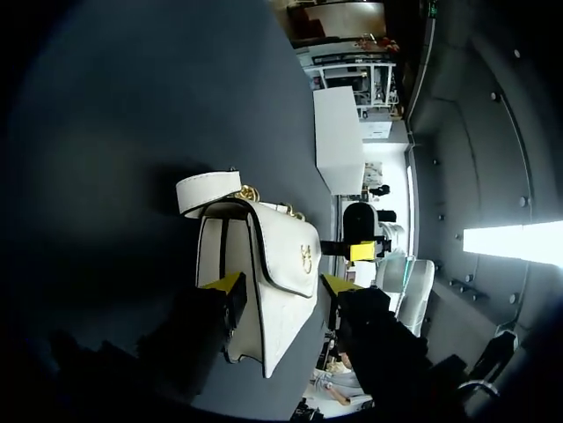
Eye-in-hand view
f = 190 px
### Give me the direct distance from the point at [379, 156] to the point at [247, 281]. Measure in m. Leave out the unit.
5.966

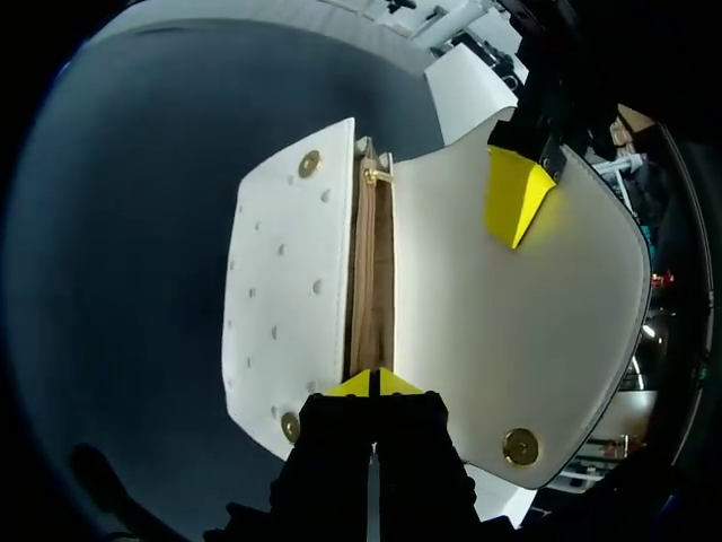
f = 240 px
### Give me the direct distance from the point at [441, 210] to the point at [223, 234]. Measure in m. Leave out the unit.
0.192

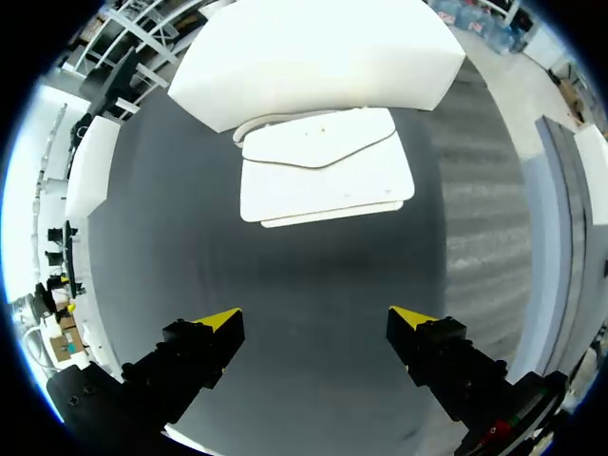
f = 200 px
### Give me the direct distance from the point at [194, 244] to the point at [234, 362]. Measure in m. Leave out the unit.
0.226

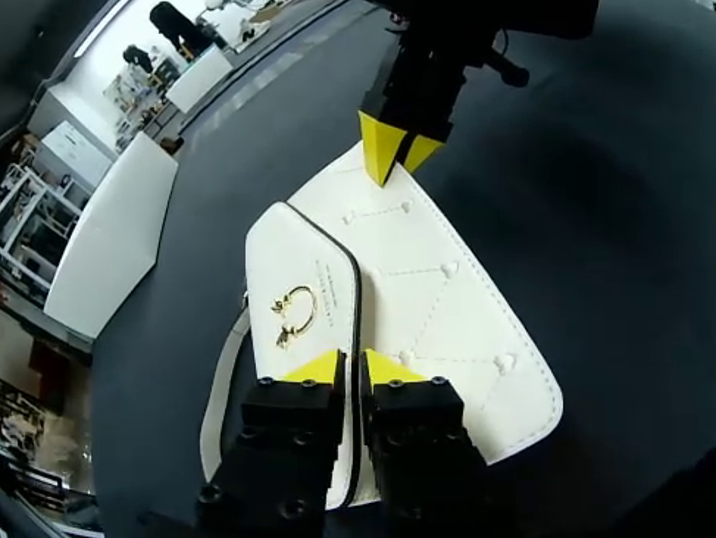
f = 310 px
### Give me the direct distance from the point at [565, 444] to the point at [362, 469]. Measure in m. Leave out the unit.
0.101

